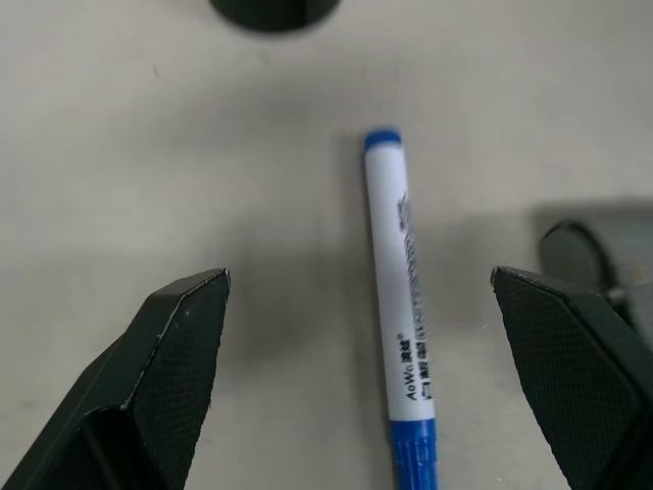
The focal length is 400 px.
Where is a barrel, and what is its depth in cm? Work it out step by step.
Position in the image: (400, 307)
Endpoints: (376, 312), (422, 307)
Size in the image = √((422 - 376)² + (312 - 307)²) = 46 px
Physical size ≈ 1.4 cm
Distance from the camera = focal length × physical size / size in the image = 400 × 1.4 / 46 = 12.2 cm
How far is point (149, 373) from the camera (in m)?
0.06
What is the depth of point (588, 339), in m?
0.07
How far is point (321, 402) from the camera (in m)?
0.12
